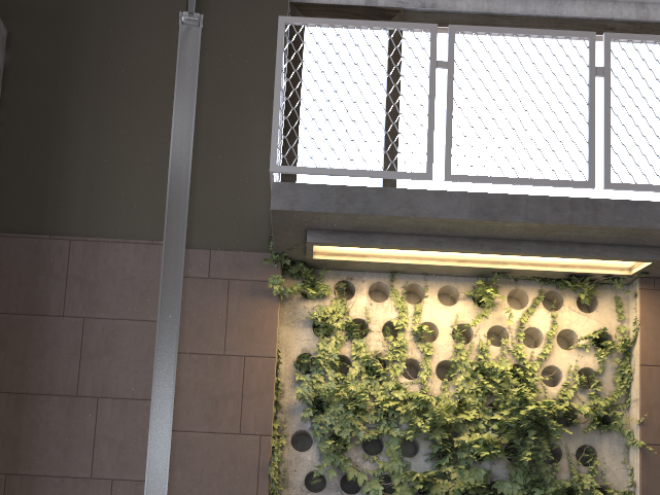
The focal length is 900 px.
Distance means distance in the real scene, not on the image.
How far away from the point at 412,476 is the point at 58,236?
2.70 m

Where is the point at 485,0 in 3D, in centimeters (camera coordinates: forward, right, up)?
(675, 107, 167)

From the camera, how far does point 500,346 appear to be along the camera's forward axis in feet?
20.1

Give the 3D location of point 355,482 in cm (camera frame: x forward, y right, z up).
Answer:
(578, 17, -152)

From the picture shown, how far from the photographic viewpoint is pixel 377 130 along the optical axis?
642 cm

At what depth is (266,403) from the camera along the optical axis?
5.61 meters

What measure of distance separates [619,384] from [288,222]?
94.4 inches

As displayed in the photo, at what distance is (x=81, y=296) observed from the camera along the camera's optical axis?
5669mm

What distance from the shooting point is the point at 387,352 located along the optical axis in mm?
5883

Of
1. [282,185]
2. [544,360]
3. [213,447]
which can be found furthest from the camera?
[544,360]

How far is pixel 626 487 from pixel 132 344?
10.7ft

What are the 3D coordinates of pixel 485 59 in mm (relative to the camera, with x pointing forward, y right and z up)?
(6629, 1065, 1264)

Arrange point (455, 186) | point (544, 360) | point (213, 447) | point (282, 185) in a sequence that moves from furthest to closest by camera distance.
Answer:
point (455, 186), point (544, 360), point (213, 447), point (282, 185)

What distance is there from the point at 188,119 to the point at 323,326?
3423 mm

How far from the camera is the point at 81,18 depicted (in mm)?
6318

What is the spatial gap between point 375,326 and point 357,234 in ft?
2.71

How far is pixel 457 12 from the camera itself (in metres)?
6.74

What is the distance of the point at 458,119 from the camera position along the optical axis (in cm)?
647

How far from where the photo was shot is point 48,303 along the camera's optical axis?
222 inches

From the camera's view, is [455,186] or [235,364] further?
[455,186]

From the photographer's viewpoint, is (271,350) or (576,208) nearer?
(576,208)

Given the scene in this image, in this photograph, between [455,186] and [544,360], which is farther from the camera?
[455,186]

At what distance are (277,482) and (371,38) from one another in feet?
10.3
